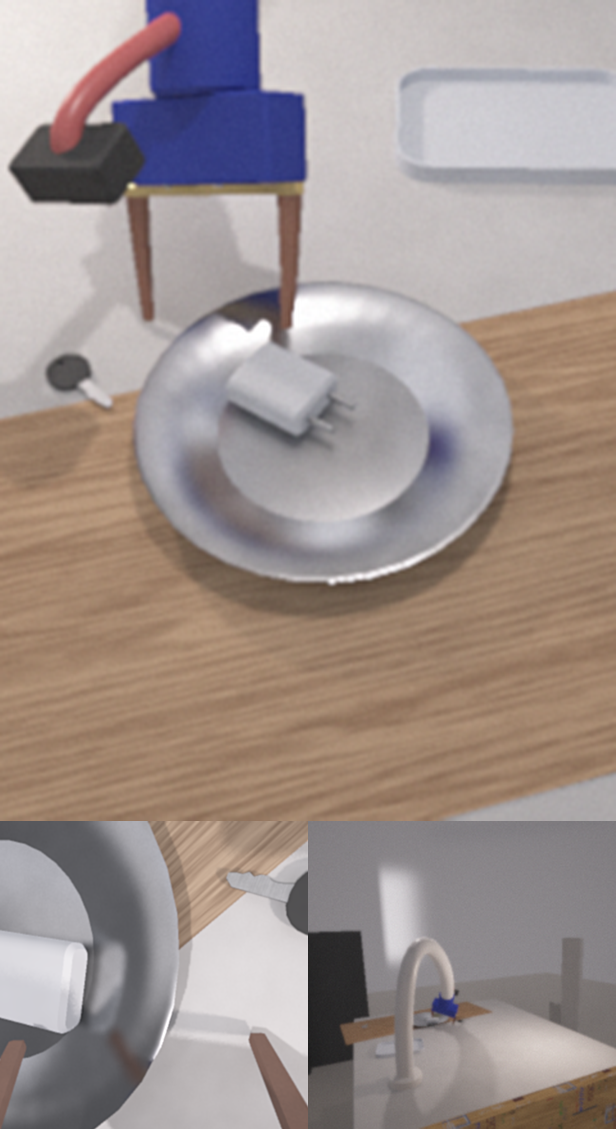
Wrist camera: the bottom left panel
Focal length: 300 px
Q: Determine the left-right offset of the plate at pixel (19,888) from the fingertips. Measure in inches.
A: Left: 2.2 inches.
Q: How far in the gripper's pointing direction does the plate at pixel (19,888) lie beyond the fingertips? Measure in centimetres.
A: Approximately 6.7 centimetres.
